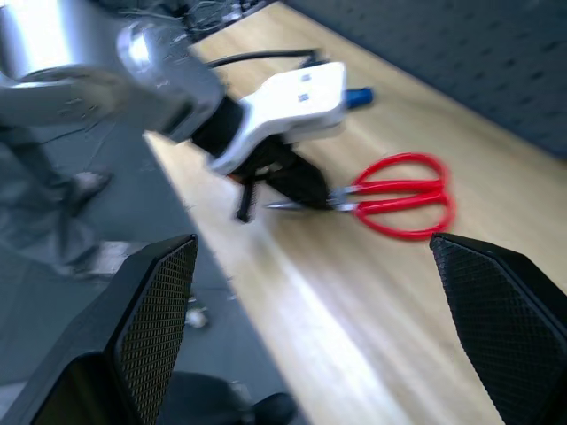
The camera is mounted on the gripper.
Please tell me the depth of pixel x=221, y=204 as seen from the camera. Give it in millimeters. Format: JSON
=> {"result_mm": 356}
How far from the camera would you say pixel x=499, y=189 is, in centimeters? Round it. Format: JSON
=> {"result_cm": 30}
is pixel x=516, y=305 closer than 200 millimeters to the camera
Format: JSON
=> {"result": true}
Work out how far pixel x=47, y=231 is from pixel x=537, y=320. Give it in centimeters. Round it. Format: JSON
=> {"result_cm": 121}
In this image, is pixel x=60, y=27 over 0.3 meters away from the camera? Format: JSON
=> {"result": false}
